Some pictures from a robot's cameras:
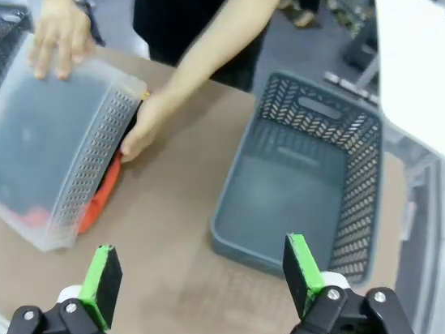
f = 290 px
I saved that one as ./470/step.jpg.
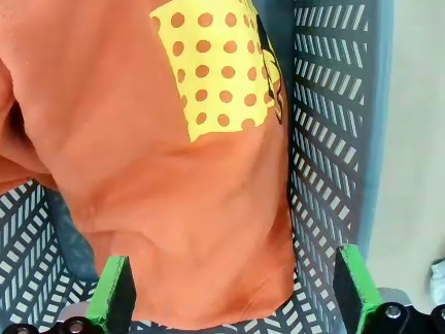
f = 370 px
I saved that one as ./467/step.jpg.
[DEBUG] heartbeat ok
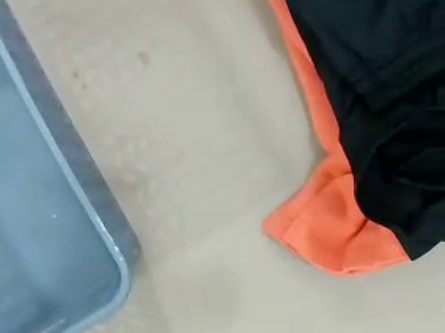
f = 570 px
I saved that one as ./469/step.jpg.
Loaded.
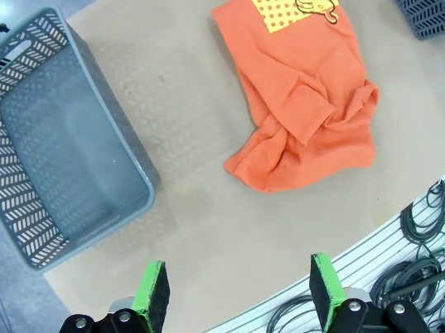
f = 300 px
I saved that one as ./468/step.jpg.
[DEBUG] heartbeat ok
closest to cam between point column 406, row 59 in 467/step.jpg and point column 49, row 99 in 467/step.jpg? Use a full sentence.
Looking at point column 406, row 59 in 467/step.jpg and point column 49, row 99 in 467/step.jpg, what sits nearer the lens is point column 49, row 99 in 467/step.jpg.
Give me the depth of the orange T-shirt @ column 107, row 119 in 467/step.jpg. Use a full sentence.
From where the picture was taken, the orange T-shirt @ column 107, row 119 in 467/step.jpg is about 15cm away.
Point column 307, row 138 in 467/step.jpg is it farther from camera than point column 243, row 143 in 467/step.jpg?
yes
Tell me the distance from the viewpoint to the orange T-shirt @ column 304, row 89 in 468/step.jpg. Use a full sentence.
Measured from the camera, the orange T-shirt @ column 304, row 89 in 468/step.jpg is 40cm away.
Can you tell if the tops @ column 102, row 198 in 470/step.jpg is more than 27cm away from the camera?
yes
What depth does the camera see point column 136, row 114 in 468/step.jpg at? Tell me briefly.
Point column 136, row 114 in 468/step.jpg sits 45cm from the camera.
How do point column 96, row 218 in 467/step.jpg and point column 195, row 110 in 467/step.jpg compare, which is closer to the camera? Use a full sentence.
The nearer to the camera, of point column 96, row 218 in 467/step.jpg and point column 195, row 110 in 467/step.jpg, is point column 195, row 110 in 467/step.jpg.
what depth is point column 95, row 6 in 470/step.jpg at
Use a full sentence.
By my estimate, point column 95, row 6 in 470/step.jpg is 199cm from the camera.
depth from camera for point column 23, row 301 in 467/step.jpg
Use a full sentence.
From the lens, point column 23, row 301 in 467/step.jpg is about 23cm away.
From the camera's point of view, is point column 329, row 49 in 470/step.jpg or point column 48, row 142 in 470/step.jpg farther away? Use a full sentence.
Between point column 329, row 49 in 470/step.jpg and point column 48, row 142 in 470/step.jpg, the one that lies farther from the camera is point column 329, row 49 in 470/step.jpg.
